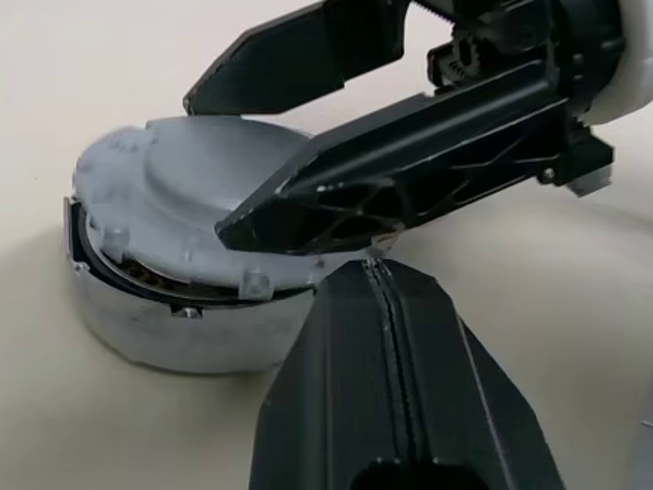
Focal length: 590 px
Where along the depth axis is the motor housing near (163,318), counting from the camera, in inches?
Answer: About 5.7 in
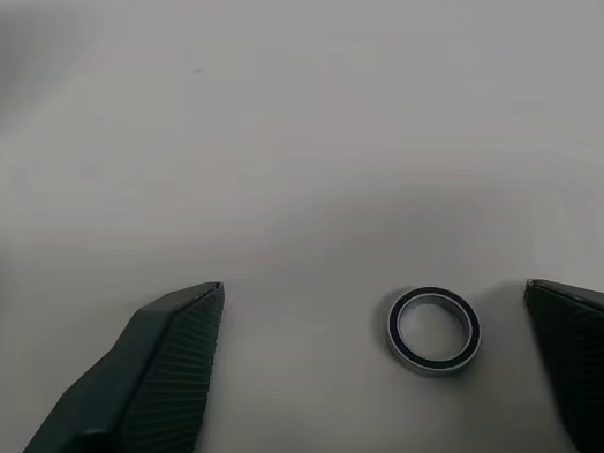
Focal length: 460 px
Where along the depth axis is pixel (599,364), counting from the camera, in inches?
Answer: About 2.7 in
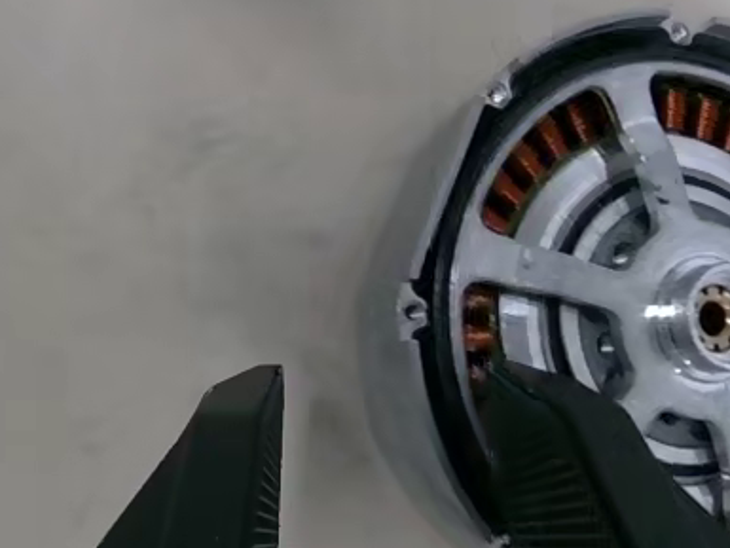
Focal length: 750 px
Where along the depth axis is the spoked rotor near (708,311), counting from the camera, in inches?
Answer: About 4.3 in
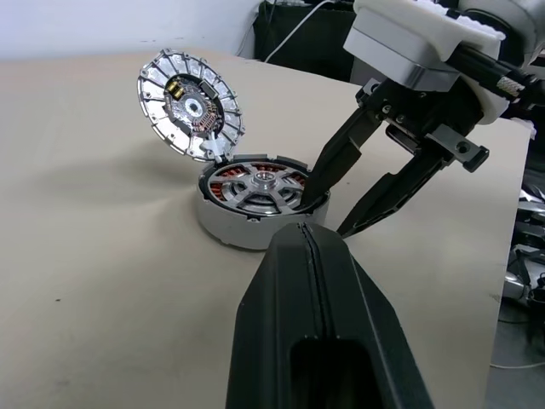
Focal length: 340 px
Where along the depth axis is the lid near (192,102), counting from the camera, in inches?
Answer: About 9.9 in
